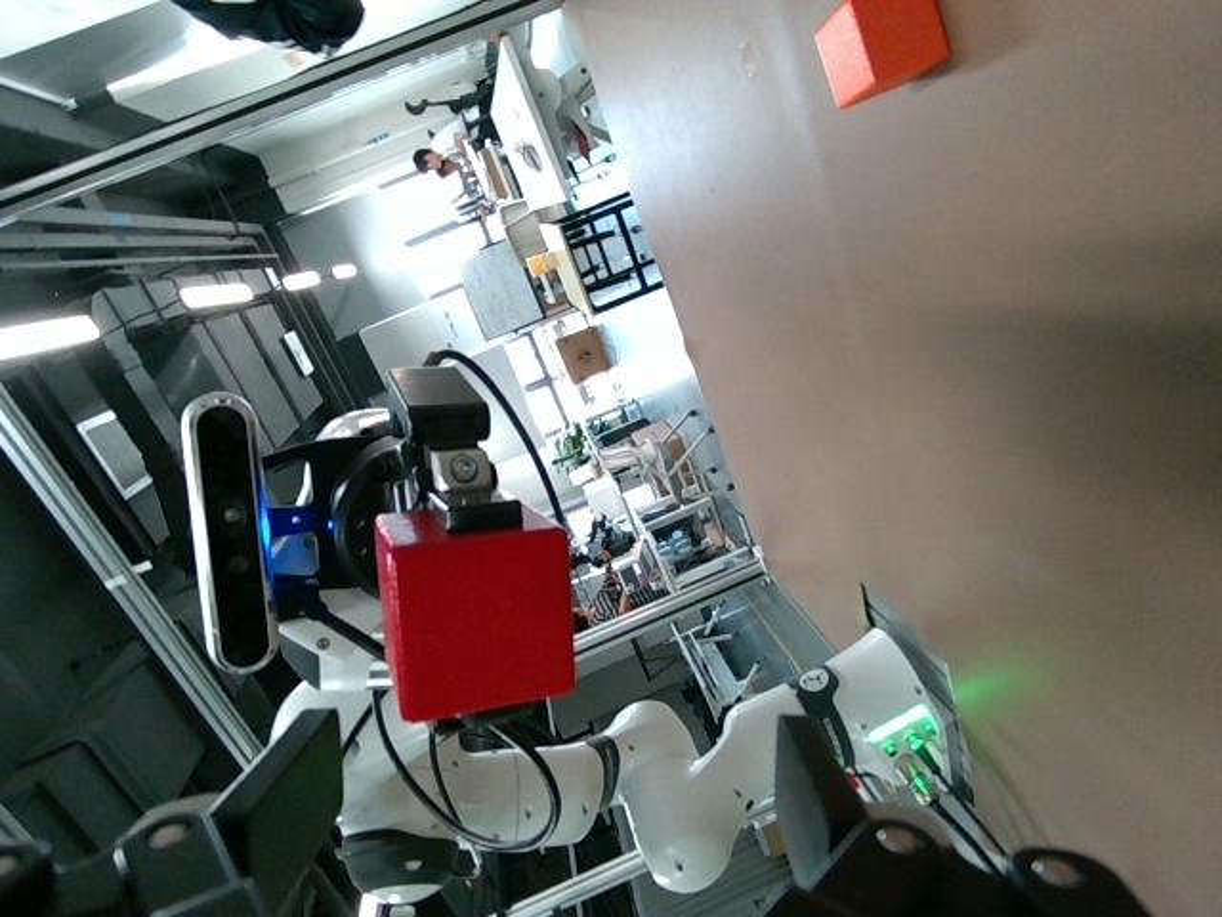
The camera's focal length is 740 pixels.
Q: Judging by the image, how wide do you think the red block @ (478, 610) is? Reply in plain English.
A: The true width of the red block @ (478, 610) is 6 cm.
